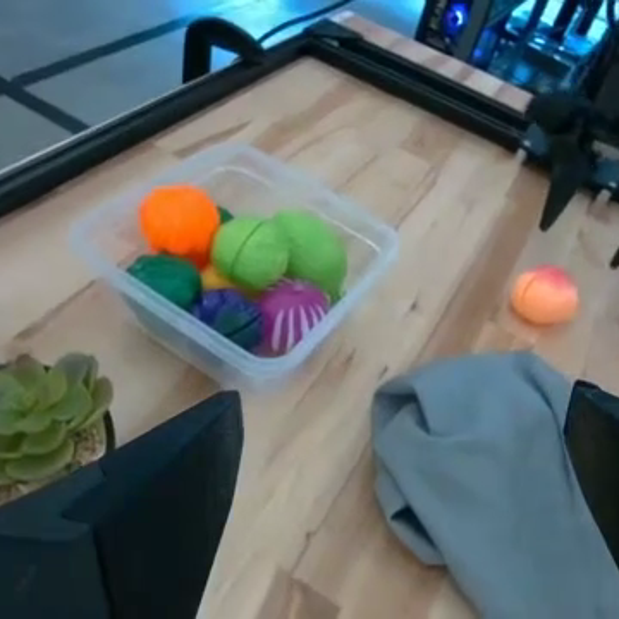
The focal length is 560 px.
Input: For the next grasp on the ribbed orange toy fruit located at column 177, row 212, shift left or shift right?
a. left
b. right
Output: a. left
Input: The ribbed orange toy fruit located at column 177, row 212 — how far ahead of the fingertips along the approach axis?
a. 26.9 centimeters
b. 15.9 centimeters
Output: a. 26.9 centimeters
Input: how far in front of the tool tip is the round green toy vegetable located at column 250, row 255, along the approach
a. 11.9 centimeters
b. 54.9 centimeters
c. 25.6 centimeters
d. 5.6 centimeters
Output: c. 25.6 centimeters
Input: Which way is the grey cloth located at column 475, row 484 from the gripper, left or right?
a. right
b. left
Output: a. right
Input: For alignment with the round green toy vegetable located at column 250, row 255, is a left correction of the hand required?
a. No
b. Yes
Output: b. Yes
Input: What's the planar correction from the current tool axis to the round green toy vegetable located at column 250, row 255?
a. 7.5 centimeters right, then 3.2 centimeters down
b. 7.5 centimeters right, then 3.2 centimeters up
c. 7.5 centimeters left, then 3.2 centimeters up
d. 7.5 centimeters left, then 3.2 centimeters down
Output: d. 7.5 centimeters left, then 3.2 centimeters down
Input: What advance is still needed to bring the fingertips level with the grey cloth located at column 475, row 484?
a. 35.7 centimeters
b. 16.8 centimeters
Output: b. 16.8 centimeters
